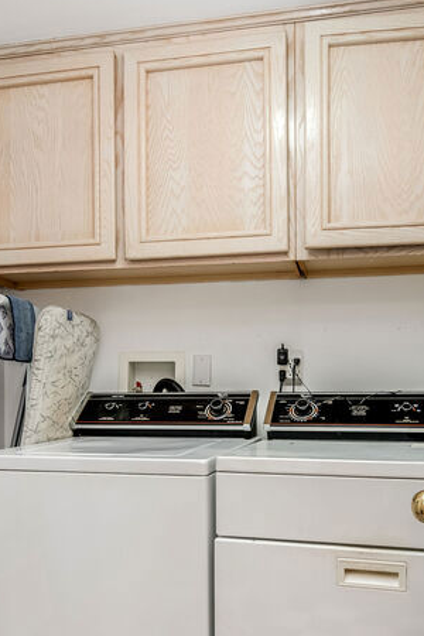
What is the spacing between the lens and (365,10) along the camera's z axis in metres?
1.87

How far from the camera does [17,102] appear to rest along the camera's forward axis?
84.1 inches

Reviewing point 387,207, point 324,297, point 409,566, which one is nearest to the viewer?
point 409,566

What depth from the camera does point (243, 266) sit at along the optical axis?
199 centimetres

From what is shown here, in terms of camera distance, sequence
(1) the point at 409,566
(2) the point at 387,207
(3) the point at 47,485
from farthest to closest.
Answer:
1. (2) the point at 387,207
2. (3) the point at 47,485
3. (1) the point at 409,566

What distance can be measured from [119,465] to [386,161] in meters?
1.23

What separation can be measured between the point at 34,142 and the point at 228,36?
2.49 feet

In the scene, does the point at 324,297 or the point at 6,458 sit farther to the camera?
the point at 324,297

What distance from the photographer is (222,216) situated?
1912 millimetres

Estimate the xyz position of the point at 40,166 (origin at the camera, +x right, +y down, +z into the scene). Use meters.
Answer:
(-0.60, -0.52, 2.09)

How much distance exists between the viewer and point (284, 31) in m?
1.93

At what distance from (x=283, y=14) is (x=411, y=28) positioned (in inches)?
16.3

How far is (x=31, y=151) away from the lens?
82.8 inches

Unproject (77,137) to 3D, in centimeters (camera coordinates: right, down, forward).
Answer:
(-47, -61, 207)

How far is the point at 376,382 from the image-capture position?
2032 millimetres

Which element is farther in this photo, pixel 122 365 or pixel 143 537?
pixel 122 365

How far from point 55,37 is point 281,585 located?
1954 mm

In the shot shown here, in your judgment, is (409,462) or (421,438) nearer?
(409,462)

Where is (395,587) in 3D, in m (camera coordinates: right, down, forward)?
(0.42, 0.61, 1.18)

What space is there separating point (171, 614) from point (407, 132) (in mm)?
1556

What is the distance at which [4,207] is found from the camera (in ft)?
6.90

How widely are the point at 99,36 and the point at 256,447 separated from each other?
1.52 m

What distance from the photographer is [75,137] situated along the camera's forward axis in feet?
6.79
